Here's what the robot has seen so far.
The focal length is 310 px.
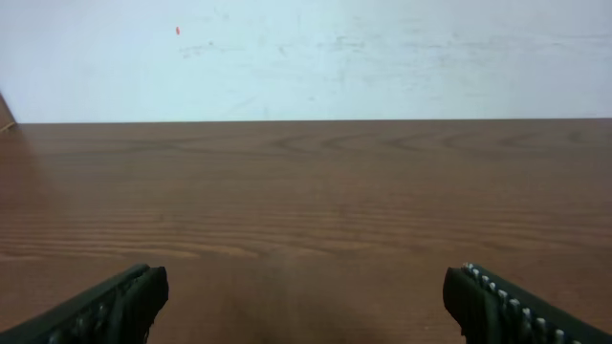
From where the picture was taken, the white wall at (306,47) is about 544mm away.
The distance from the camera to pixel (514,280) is 293mm.
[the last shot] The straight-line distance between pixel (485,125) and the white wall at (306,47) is 372mm.
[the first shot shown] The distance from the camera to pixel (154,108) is 592mm.
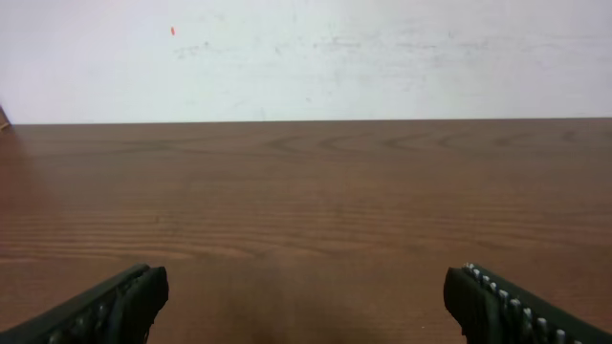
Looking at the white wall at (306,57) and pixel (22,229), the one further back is the white wall at (306,57).
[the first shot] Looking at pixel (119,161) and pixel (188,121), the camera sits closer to pixel (119,161).
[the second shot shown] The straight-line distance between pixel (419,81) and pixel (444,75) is 49mm.
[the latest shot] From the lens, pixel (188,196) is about 404mm away.
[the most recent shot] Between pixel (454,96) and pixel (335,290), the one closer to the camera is pixel (335,290).
